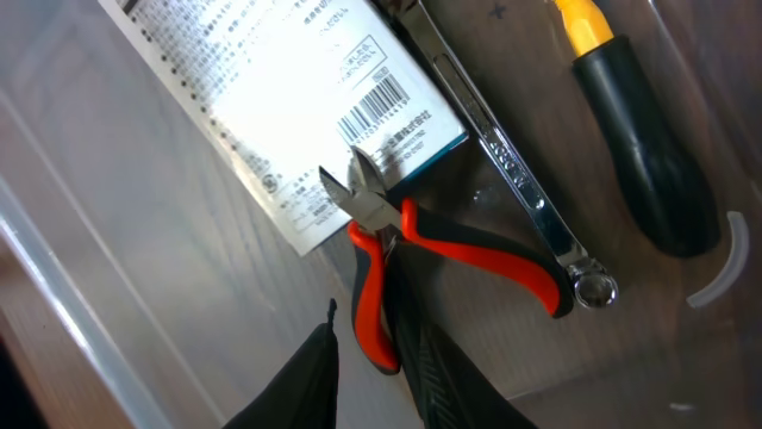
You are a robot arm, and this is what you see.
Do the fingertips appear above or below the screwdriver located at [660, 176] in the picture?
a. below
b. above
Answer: a.
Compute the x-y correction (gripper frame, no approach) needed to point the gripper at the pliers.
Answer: right: 0.2 cm; up: 1.2 cm
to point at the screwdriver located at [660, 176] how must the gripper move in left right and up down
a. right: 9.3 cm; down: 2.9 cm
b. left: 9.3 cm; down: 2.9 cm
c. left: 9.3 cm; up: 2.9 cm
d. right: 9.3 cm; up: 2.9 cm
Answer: d.
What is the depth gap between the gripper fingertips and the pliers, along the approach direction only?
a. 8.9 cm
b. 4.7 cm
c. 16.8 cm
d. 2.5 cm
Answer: b.
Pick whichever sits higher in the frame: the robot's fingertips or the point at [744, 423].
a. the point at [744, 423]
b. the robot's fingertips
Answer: b.
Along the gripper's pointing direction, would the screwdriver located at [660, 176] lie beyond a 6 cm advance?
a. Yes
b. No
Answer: b.
